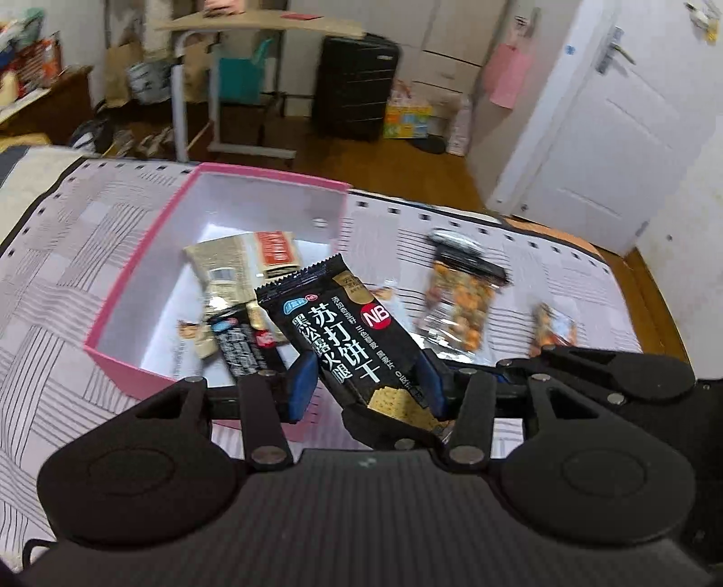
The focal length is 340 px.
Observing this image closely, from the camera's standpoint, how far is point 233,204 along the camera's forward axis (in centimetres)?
43.2

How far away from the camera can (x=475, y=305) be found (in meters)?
0.406

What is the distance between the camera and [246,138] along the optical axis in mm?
1332

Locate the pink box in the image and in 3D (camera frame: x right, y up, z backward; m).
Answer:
(136, 280), at (-0.230, -0.002, -0.282)

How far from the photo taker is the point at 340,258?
202 millimetres

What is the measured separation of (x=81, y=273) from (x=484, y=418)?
19.76 inches

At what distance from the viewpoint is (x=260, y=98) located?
4.480ft

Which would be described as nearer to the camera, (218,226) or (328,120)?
(218,226)

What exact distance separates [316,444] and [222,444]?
0.311 feet

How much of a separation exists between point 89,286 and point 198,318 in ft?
0.564

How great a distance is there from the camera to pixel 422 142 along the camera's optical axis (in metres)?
1.707

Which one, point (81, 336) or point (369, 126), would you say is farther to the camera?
point (369, 126)

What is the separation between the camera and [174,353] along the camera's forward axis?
0.329 m

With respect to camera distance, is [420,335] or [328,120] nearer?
[420,335]

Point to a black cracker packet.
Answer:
(344, 334)

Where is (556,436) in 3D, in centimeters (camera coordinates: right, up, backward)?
(4.0, -3.4, -5.8)

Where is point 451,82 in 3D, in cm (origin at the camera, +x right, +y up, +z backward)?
(46.2, 105.8, -155.7)

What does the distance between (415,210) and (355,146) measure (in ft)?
3.688

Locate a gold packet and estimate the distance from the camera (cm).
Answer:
[235, 271], 34.4 cm

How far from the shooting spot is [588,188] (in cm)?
127.7
